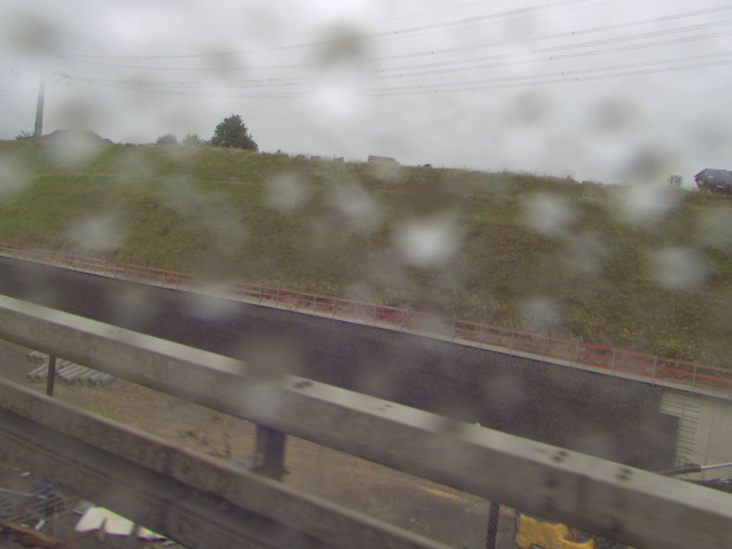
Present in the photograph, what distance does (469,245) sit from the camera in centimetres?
5148

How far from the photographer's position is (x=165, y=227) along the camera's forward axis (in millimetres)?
69858

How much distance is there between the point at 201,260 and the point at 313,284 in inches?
557

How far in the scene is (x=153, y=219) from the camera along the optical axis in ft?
237

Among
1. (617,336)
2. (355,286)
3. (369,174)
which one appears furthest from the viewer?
(369,174)

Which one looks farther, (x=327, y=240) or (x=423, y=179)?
(x=423, y=179)

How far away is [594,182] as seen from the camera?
58544mm

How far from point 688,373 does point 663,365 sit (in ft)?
3.88

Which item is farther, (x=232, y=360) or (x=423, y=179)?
(x=423, y=179)

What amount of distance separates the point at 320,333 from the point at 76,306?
96.0ft

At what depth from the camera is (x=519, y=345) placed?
41539mm

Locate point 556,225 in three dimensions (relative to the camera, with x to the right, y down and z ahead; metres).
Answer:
(14.28, -3.57, 50.80)

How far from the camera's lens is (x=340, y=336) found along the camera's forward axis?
45635 mm

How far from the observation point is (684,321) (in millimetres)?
39544

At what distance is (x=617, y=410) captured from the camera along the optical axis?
3576 cm

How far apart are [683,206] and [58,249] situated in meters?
62.1

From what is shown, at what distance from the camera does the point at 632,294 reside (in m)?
42.4

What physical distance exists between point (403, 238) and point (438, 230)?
2875 millimetres

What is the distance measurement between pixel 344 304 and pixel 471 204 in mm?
15080

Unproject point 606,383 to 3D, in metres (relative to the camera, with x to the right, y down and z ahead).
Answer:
(12.68, 5.52, 36.24)

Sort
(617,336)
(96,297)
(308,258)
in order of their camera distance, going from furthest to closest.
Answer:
(96,297)
(308,258)
(617,336)

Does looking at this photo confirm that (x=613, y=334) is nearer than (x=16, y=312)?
Yes

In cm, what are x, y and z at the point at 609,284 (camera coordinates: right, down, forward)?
(1557, 60, 4360)
